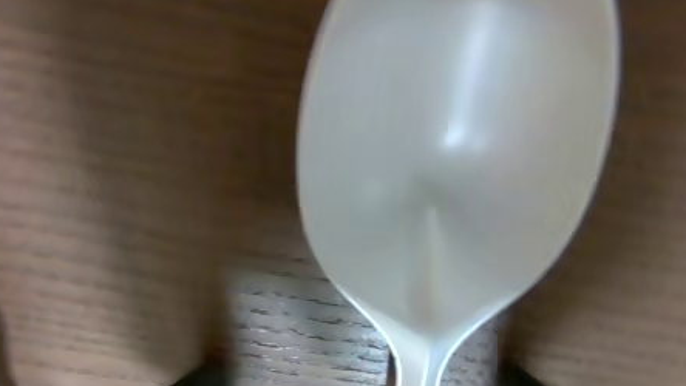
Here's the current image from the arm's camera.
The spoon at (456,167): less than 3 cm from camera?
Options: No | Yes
No
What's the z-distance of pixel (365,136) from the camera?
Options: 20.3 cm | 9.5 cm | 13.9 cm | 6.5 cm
6.5 cm
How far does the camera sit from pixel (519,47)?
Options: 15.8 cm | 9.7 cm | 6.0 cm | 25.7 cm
6.0 cm
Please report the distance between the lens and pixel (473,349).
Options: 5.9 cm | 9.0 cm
9.0 cm
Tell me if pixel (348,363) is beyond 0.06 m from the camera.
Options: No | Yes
Yes
